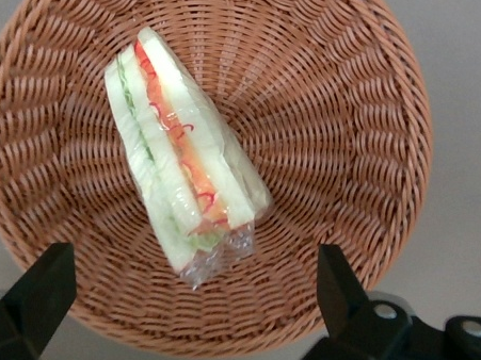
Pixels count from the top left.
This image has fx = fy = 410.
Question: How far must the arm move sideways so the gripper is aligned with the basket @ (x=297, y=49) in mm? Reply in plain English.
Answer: The left/right gap between the gripper fingers and the basket measures 60 millimeters to the right.

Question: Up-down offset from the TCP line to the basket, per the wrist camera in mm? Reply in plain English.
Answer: Viewed through the wrist-mounted camera, the basket is displaced vertically from the gripper's boresight by 78 millimeters up.

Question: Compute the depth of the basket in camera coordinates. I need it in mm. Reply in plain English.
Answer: The camera is separated from the basket by 292 millimeters.

